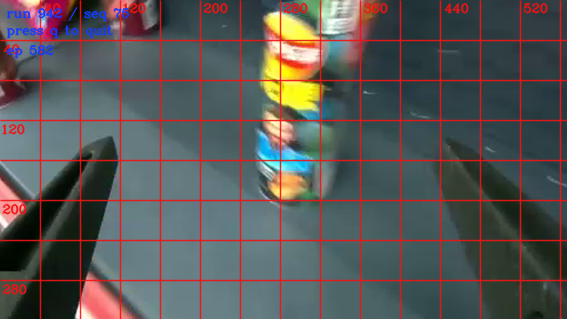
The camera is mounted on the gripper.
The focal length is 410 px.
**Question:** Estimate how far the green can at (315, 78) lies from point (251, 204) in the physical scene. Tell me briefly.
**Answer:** Roughly 15cm.

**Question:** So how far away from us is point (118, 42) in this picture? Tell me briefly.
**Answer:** Looks like 53cm.

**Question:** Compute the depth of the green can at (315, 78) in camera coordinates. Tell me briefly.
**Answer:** I'd estimate 25cm.

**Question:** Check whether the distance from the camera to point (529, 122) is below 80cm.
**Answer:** yes

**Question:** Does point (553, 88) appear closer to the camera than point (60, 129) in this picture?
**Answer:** yes

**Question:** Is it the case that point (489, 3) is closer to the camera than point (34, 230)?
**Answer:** no

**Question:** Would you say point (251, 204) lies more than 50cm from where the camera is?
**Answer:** no

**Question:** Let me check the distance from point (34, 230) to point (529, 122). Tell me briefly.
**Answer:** 37cm

